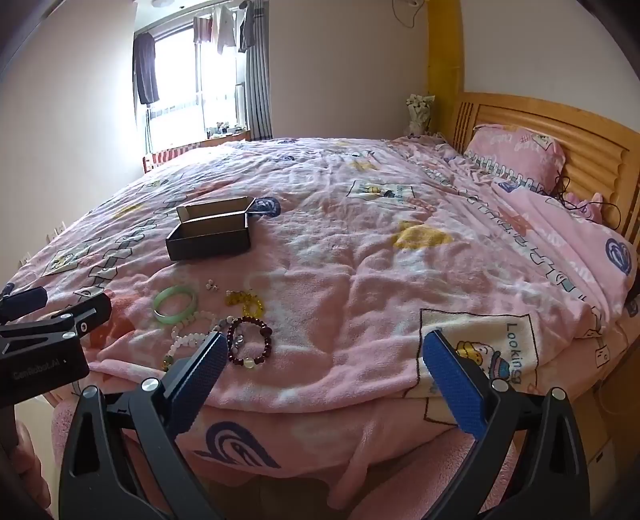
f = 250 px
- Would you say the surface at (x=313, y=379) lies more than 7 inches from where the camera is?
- yep
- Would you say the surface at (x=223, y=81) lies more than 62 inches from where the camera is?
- yep
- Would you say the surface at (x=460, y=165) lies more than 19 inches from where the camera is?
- yep
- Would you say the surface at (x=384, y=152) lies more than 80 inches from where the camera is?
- nope
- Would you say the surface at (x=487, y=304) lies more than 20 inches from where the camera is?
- nope
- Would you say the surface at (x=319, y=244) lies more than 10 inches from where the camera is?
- yep
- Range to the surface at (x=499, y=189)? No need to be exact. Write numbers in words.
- twenty-nine inches
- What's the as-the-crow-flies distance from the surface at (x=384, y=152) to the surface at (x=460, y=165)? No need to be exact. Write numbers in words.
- sixteen inches
